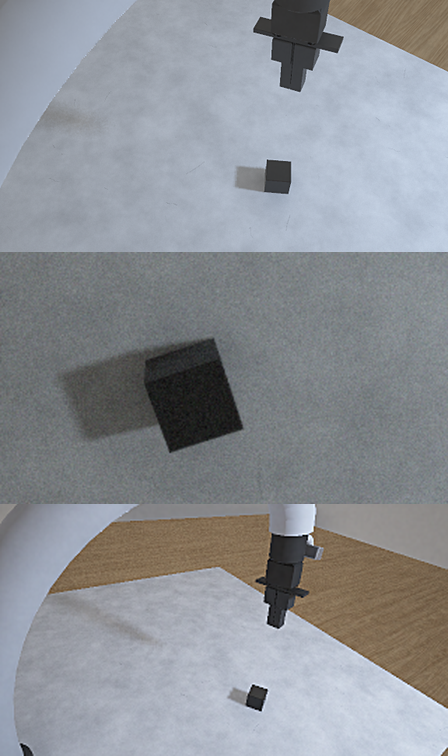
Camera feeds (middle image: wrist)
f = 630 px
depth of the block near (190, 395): 28 centimeters
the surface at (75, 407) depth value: 31 centimeters
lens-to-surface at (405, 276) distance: 30 centimeters
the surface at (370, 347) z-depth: 31 centimeters
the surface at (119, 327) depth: 30 centimeters
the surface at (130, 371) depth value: 31 centimeters
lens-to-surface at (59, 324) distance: 30 centimeters
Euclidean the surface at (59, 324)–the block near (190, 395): 7 centimeters
